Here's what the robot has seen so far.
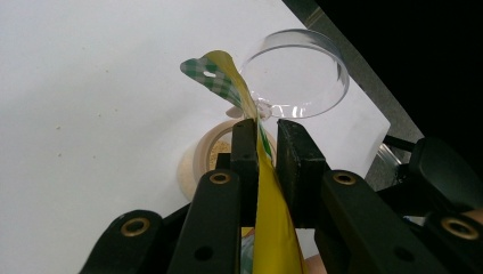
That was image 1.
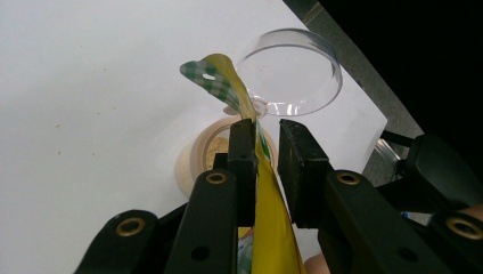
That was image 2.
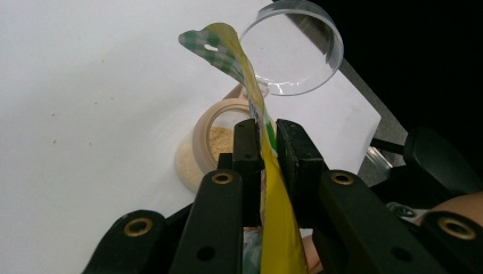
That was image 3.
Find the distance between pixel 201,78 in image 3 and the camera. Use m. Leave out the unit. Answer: 0.319
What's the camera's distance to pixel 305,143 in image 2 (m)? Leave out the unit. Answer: 0.088
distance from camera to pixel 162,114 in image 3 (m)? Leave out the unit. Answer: 0.282
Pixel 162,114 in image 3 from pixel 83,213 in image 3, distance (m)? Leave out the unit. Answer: 0.124
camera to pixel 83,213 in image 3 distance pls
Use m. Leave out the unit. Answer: 0.225
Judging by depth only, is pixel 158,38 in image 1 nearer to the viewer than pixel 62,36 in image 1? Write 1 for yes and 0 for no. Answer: 0
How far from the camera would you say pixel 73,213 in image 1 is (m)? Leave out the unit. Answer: 0.230
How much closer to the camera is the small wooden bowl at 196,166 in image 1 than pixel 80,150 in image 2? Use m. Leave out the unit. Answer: 0.046
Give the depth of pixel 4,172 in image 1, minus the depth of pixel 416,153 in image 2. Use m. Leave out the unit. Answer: -0.157
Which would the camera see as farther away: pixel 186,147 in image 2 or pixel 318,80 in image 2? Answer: pixel 186,147 in image 2
